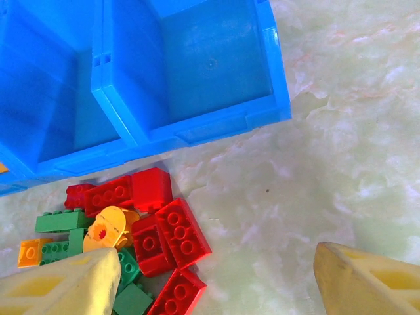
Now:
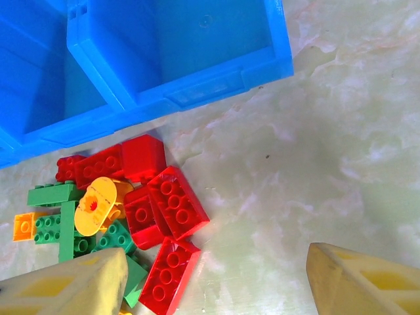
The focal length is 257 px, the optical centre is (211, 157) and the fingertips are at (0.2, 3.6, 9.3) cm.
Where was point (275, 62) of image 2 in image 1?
[276, 109]
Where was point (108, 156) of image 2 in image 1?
[117, 186]
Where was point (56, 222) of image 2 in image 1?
[63, 249]
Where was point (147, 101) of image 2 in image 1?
[159, 138]
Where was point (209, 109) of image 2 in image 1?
[214, 145]
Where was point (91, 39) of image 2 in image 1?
[113, 85]
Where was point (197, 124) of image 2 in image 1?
[202, 158]
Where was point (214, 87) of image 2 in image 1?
[220, 127]
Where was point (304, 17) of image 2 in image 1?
[299, 66]
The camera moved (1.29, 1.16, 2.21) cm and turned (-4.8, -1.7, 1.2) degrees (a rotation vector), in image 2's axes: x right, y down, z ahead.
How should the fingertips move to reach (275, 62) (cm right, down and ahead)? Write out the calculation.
In image 1: (276, 109)
Lens distortion: small
Corrected for the turn = (276, 109) rotated by (4.8, 1.7, -1.2) degrees = (284, 84)
Shift in y = 84 − 62 = 22 px
Pixels from centre = 84 − 157 = -73 px
Depth = (focal length × move down − pixels from centre × move ahead) / shift = (257 × 1.16 − (-73) × 2.21) / 22 = (298.12 − (-161.33)) / 22 = 459.45 / 22 = 20.9 cm
Right of the camera ≈ 5.2 cm
Down from the camera ≈ -7.9 cm
Offset = (right, down, depth) − fingertips = (5.2, -7.9, 20.9) − (0.2, 3.6, 9.3) = (5.0, -11.5, 11.6) cm
Between the fingers? no
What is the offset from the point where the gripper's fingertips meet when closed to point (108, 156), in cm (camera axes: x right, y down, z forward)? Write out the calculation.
In image 1: (117, 186)
Lens distortion: small
Corrected for the turn = (117, 186) rotated by (4.8, 1.7, -1.2) degrees = (126, 166)
Shift in x = 126 − 108 = 18 px
Pixels from centre = 126 − 211 = -85 px
Depth = (focal length × move right − pixels from centre × move ahead) / shift = (257 × 1.29 − (-85) × 2.21) / 18 = (331.53 − (-187.85)) / 18 = 519.38 / 18 = 28.9 cm
Right of the camera = (x − centre x) × depth / focal length = (108 − 211) × 28.9 / 257 = -11.6 cm
Down from the camera = (y − centre y) × depth / focal length = (156 − 157) × 28.9 / 257 = -0.1 cm
Offset = (right, down, depth) − fingertips = (-11.6, -0.1, 28.9) − (0.2, 3.6, 9.3) = (-11.8, -3.7, 19.6) cm
Between the fingers? no
